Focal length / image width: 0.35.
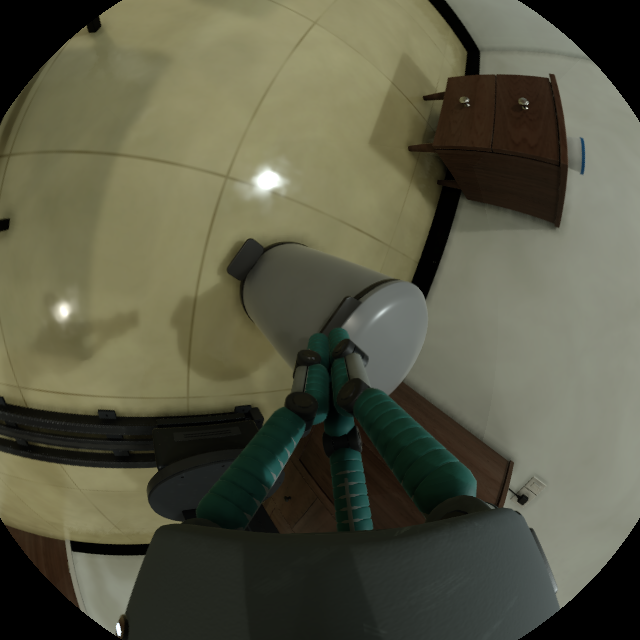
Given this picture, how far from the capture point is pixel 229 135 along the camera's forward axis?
35.1cm

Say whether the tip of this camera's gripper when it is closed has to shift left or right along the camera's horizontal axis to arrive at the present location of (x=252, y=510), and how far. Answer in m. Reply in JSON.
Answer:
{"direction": "left", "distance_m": 0.028}

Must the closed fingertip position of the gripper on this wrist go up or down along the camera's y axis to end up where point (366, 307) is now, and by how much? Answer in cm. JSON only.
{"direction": "up", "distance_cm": 3.7}

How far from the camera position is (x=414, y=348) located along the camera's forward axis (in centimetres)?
34.5

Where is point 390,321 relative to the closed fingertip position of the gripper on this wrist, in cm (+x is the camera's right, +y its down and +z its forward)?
(8.3, -2.0, 11.8)

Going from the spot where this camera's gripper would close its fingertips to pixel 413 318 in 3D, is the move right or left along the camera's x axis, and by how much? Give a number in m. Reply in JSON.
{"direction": "right", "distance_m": 0.130}

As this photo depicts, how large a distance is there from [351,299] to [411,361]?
0.612 feet

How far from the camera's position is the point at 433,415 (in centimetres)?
74.2

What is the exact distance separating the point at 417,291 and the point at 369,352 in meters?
0.127

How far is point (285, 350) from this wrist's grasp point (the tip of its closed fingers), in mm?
209

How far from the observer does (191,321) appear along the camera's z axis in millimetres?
496

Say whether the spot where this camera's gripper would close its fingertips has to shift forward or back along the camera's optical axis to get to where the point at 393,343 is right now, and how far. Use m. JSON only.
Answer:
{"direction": "forward", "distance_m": 0.131}

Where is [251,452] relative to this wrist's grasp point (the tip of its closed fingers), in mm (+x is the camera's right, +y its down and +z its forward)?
(-31, 22, -100)

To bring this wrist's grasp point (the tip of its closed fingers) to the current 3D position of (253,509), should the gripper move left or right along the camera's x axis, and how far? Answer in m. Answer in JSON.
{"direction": "left", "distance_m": 0.028}

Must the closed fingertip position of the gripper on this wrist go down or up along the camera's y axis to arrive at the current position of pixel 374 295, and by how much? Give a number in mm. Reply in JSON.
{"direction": "up", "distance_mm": 53}

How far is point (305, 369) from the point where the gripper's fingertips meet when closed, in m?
0.045

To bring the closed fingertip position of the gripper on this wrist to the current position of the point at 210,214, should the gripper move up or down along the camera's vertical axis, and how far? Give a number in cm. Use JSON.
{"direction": "up", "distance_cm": 25.3}

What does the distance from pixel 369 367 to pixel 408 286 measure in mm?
127

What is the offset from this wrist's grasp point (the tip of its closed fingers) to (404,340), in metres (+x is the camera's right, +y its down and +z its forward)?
(0.114, 0.007, 0.145)

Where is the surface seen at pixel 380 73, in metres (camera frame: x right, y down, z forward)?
(0.203, -0.827, 0.413)
